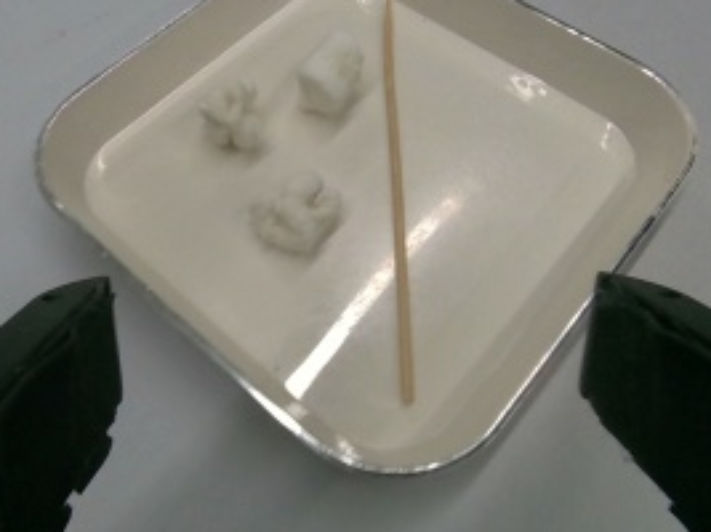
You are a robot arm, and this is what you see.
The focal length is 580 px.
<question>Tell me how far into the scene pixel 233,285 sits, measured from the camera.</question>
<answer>Maybe 15.9 centimeters.</answer>
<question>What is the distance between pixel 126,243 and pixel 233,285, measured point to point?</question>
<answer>Roughly 3.5 centimeters.</answer>
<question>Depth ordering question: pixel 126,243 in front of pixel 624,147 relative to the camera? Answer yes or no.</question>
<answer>Yes.</answer>
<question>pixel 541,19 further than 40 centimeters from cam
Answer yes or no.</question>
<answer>No.</answer>
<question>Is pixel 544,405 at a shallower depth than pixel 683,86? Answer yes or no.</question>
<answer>Yes.</answer>
